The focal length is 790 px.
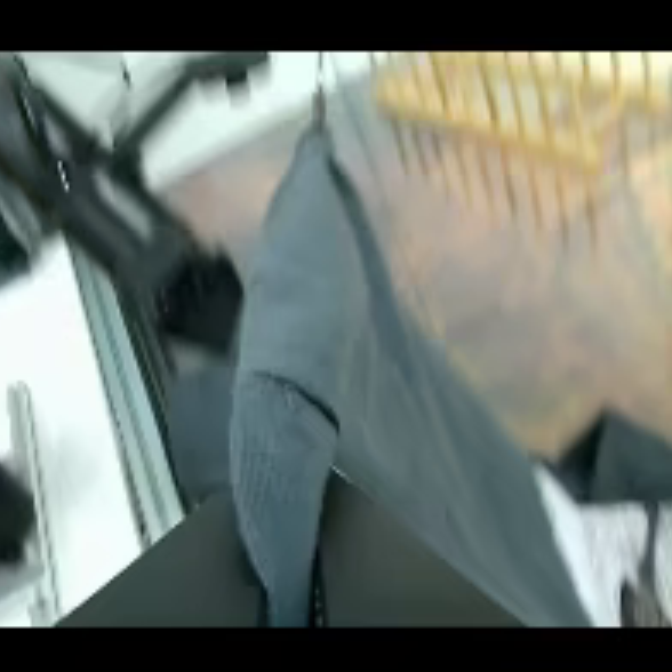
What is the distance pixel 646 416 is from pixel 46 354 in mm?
646

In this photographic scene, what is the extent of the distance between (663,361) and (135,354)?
20.58 inches

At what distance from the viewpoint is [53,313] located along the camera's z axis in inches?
37.93

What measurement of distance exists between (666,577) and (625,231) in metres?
0.363

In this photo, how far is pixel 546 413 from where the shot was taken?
61.6 centimetres

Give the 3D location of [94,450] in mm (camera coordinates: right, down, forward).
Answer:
(-236, 112, 751)

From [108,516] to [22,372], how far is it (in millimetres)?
288

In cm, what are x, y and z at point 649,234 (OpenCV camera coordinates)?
(28.1, -9.0, 73.4)

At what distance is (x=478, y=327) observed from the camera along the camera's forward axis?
2.344ft

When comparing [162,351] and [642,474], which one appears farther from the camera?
[162,351]

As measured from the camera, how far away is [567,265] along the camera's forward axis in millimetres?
738

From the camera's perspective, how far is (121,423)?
2.526 feet

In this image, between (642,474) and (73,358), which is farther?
(73,358)

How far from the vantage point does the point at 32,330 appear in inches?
37.28

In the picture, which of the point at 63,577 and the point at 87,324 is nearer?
the point at 63,577

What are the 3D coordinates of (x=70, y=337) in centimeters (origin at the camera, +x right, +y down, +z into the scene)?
(-31.3, 0.2, 91.0)

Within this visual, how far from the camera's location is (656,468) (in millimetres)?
538

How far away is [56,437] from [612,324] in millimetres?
537

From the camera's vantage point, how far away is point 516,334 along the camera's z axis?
69.2 centimetres

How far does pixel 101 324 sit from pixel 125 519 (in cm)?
31.3

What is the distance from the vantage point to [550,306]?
27.76 inches
